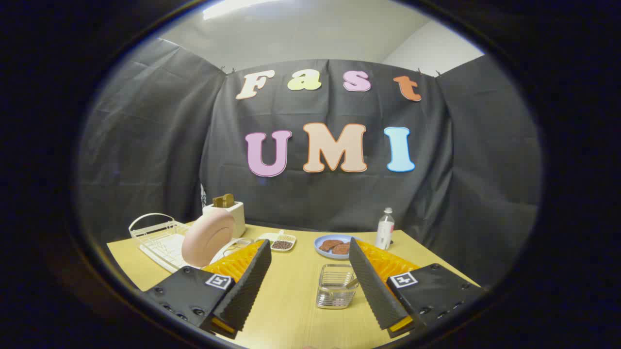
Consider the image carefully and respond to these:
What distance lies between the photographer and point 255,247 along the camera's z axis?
120 mm

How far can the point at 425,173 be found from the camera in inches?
28.94

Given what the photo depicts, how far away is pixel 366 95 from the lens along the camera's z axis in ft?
2.759

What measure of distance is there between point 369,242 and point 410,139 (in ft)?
2.274

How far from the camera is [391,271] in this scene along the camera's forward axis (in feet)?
0.267

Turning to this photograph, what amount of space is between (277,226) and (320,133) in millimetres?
679

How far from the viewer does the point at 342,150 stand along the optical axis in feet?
2.815

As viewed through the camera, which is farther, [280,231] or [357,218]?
[357,218]

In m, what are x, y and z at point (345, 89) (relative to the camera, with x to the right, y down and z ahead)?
(0.202, -0.685, 0.860)

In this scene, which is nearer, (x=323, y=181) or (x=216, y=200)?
(x=216, y=200)

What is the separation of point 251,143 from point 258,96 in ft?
1.327

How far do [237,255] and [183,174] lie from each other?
3.402 feet

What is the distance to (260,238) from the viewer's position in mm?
605

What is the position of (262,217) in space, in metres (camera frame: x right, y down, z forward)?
(-0.319, 0.257, 0.917)

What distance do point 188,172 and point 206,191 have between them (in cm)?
20.0

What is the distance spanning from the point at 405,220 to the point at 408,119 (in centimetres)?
69.5

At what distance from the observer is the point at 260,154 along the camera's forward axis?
35.81 inches

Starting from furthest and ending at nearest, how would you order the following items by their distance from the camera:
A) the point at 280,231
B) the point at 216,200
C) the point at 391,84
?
the point at 391,84 → the point at 280,231 → the point at 216,200

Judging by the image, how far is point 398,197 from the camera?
2.567 ft

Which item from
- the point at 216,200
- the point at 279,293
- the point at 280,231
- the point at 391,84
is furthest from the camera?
the point at 391,84

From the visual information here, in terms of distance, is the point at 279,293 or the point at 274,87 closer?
the point at 279,293

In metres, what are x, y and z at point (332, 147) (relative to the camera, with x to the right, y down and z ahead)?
(0.100, -0.217, 0.865)

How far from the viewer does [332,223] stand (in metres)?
0.862
